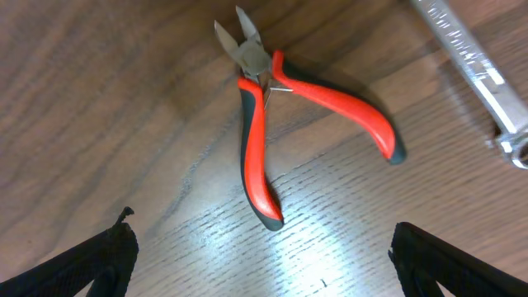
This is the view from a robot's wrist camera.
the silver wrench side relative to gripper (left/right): Right
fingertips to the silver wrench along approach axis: 4.7 cm
